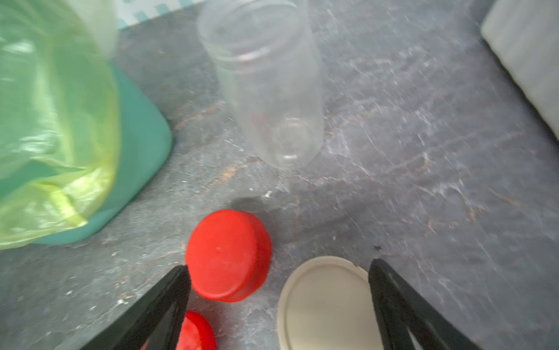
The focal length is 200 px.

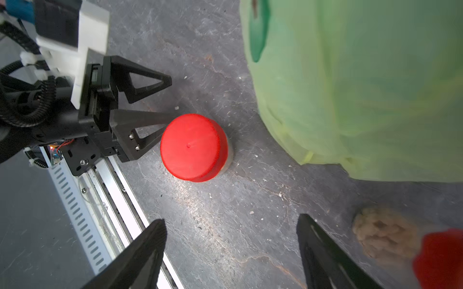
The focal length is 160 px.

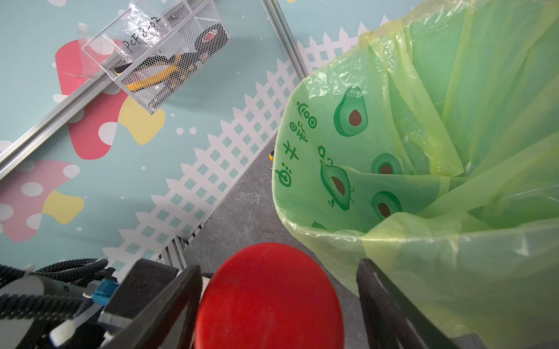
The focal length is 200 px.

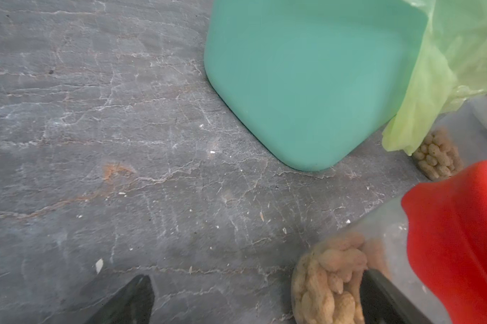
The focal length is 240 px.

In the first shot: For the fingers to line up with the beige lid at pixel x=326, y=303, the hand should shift 1.5 in right.
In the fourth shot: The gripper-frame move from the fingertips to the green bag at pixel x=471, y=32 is 3.9 in right, 3.4 in up and 2.3 in forward.
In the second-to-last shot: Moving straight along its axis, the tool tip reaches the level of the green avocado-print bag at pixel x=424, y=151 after 7.7 in.
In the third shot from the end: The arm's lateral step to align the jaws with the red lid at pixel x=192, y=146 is 1.5 in left.
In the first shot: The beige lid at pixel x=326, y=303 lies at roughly 5.8 in from the camera.
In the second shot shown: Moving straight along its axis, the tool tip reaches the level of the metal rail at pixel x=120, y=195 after 6.5 in.
